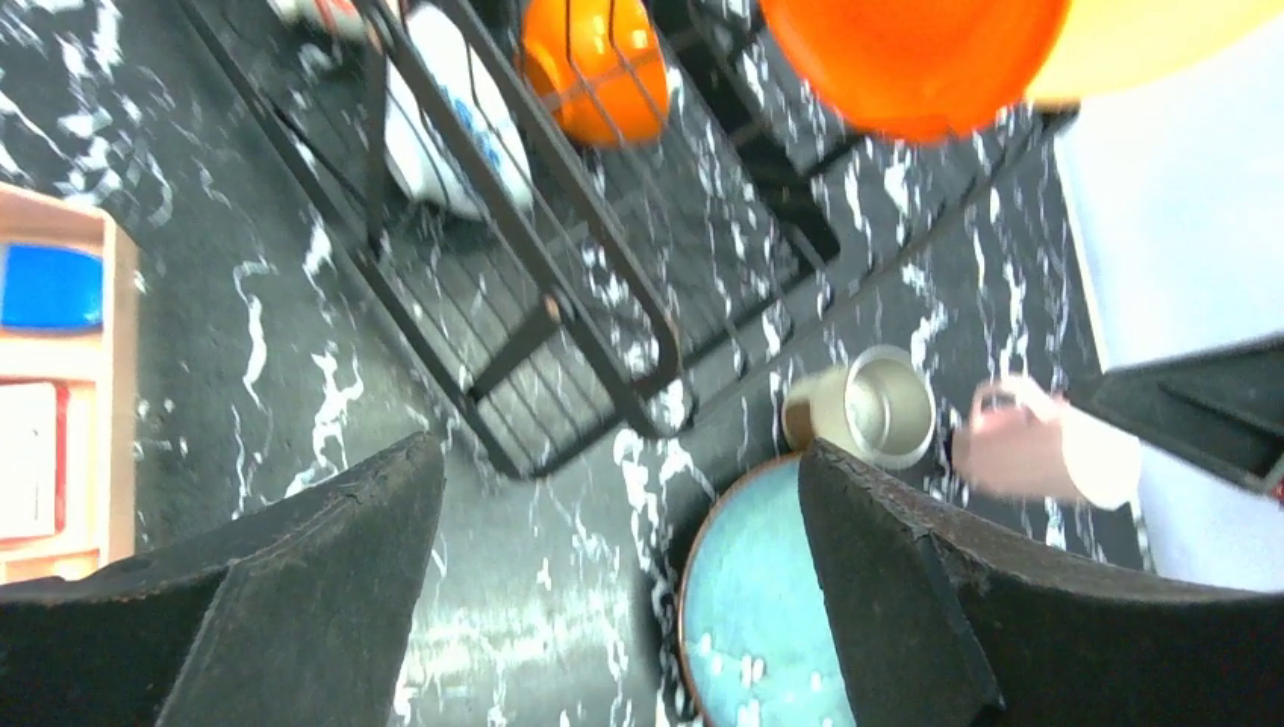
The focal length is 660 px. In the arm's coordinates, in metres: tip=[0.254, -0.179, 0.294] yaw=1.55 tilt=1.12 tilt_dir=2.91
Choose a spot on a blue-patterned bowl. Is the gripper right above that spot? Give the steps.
Blue-patterned bowl: at (760, 659)
Going straight down, the gripper lands at: (448, 481)
Gap right in the image ≈ 0.210 m
Gap up in the image ≈ -0.119 m
Image right, in the arm's axes = (cos(yaw), sin(yaw)) = (cos(1.55), sin(1.55)) = (0.021, 1.000)
Image up, in the arm's axes = (-sin(yaw), cos(yaw)) = (-1.000, 0.021)
Move = gap right × image right + gap up × image up = 0.210 × (0.021, 1.000) + (-0.119) × (-1.000, 0.021) = (0.123, 0.208) m
Goal = tip + move = (0.254, -0.179) + (0.123, 0.208) = (0.377, 0.029) m
Length of the move = √(0.123² + 0.208²) = 0.242 m
Lined up (within 0.02 m)? 0.242 ≥ 0.02, so no
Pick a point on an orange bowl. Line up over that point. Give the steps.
Orange bowl: at (591, 61)
Going straight down, the gripper lands at: (448, 481)
Gap right in the image ≈ 0.053 m
Gap up in the image ≈ 0.235 m
Image right, in the arm's axes = (cos(yaw), sin(yaw)) = (cos(1.55), sin(1.55)) = (0.021, 1.000)
Image up, in the arm's axes = (-sin(yaw), cos(yaw)) = (-1.000, 0.021)
Move = gap right × image right + gap up × image up = 0.053 × (0.021, 1.000) + 0.235 × (-1.000, 0.021) = (-0.234, 0.058) m
Goal = tip + move = (0.254, -0.179) + (-0.234, 0.058) = (0.020, -0.121) m
Length of the move = √((-0.234)² + 0.058²) = 0.241 m
Lined up to begin with (within 0.02 m)? 0.241 ≥ 0.02, so no
